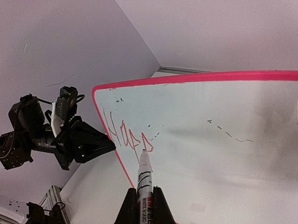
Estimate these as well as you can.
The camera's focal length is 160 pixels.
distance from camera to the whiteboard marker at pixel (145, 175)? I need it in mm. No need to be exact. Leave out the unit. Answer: 108
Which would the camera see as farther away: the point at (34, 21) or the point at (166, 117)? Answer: point at (34, 21)
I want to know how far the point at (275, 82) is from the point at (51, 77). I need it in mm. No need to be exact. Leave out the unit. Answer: 587
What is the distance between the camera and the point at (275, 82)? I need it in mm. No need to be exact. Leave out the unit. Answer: 77
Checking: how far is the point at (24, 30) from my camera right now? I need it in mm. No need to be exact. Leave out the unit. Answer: 377
